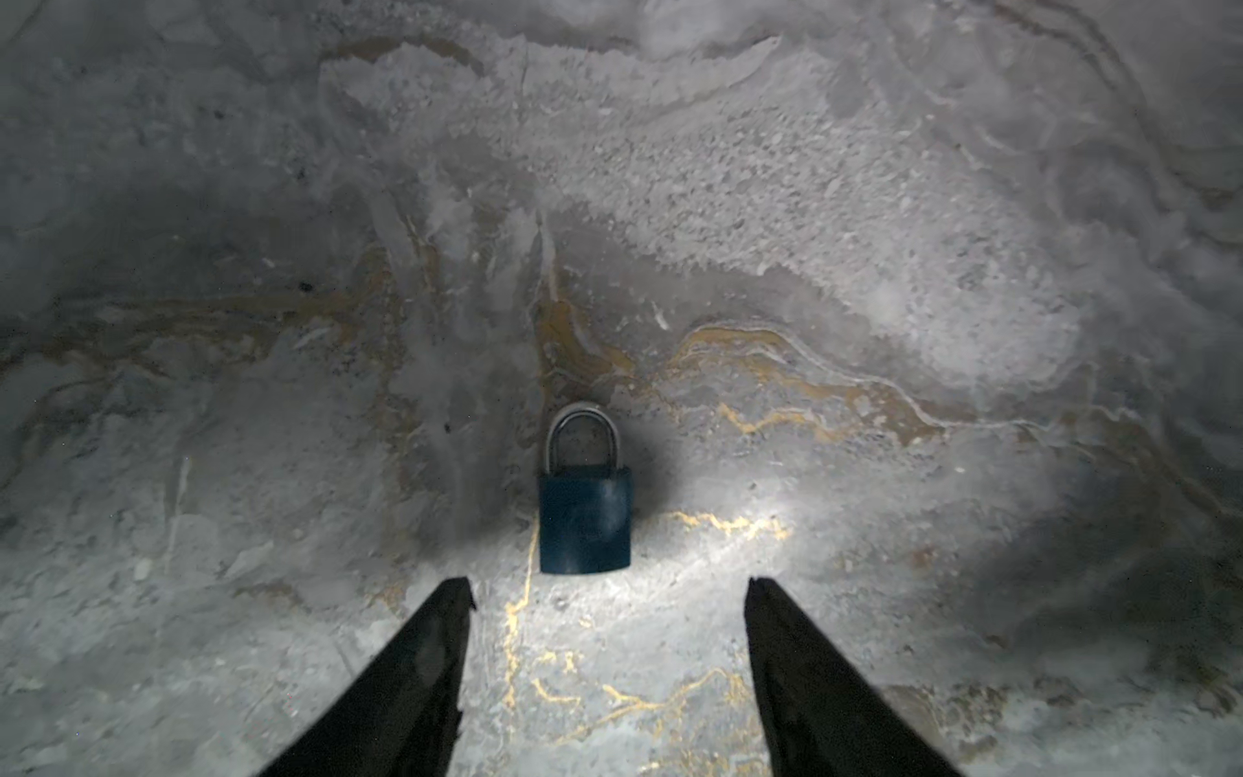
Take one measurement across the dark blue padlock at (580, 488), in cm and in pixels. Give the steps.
Physical size ≈ 2.4 cm
Edge pixels: (539, 488), (632, 488)
Size in pixels = 632 - 539 = 93 px
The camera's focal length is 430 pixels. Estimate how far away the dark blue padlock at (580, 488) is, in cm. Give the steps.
Distance = focal length · physical size / size in pixels = 430 · 2.4 / 93 = 11.1 cm
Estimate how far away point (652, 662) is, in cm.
12.9
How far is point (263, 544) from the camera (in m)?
0.12
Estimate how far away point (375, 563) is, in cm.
11.9
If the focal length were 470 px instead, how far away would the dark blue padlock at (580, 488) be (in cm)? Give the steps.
Distance = focal length · physical size / size in pixels = 470 · 2.4 / 93 = 12.1 cm
